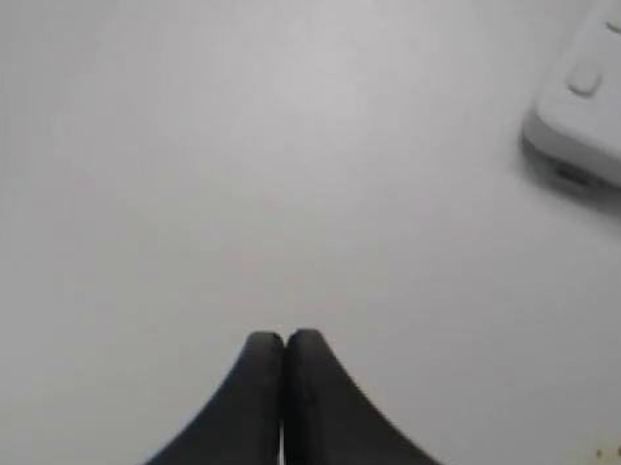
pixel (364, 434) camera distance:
0.080 m
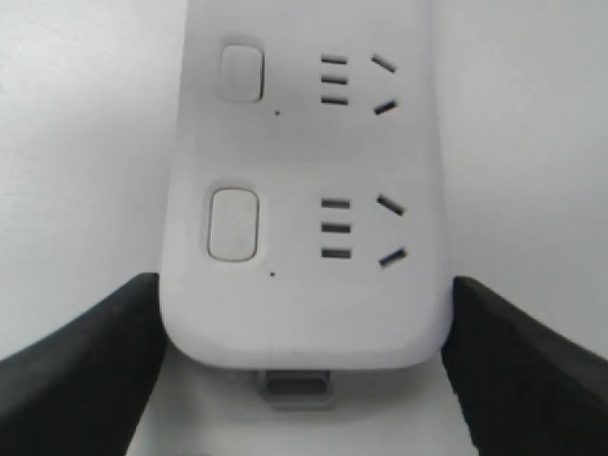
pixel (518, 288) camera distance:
0.139 m
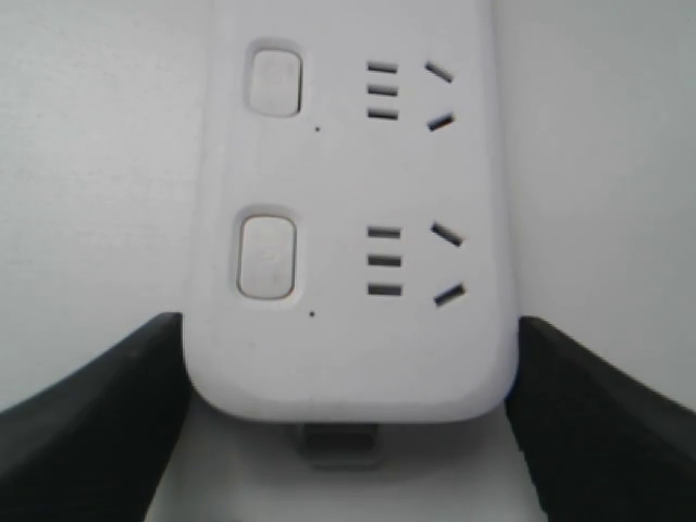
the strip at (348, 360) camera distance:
0.095 m
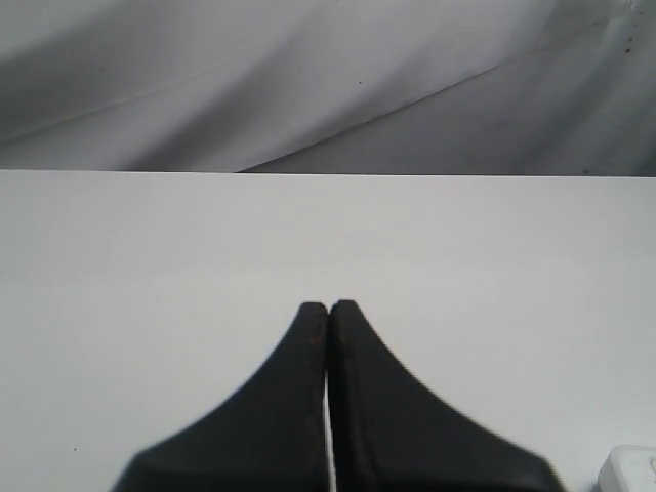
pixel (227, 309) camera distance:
0.439 m
